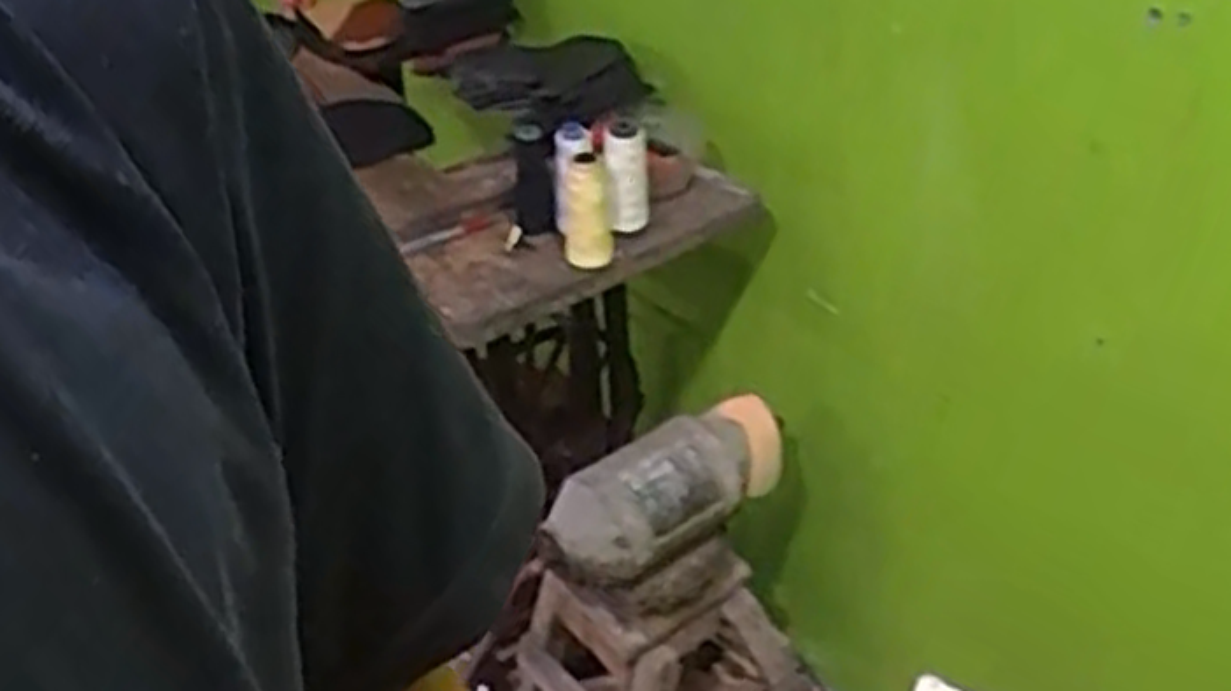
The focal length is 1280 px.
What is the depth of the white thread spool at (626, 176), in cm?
127.7
